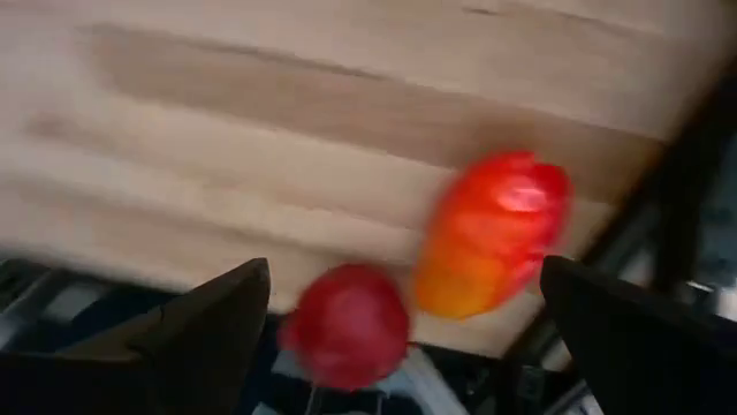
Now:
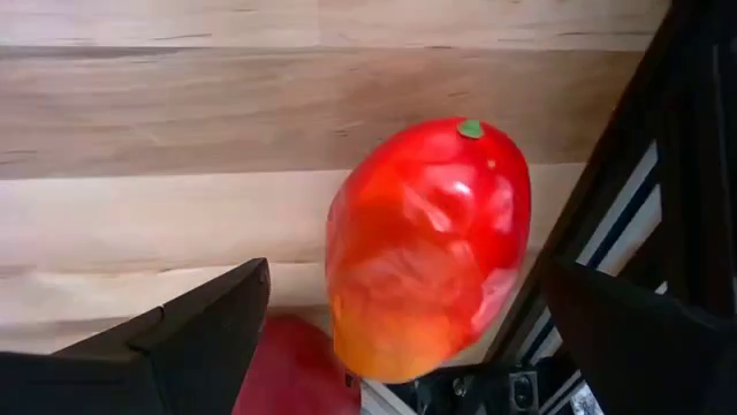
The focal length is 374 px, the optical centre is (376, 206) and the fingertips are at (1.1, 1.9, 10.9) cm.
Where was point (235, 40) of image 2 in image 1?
[418, 81]
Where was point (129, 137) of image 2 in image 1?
[341, 118]
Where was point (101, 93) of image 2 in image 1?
[338, 91]
